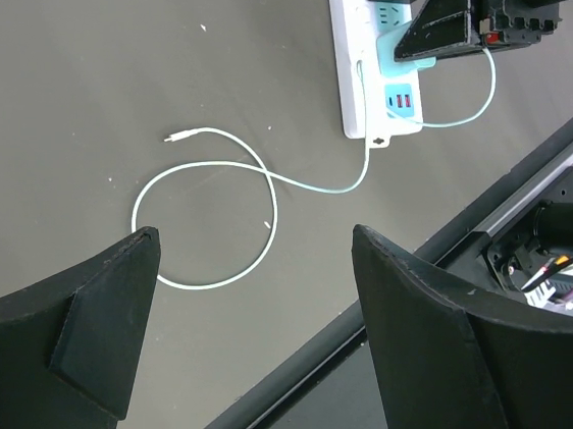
Q: which way to nudge the arm for the white power strip, left or right
A: right
Q: How far is it, along the gripper's heading, from the fingertips to the white power strip in centimeters?
A: 28.5
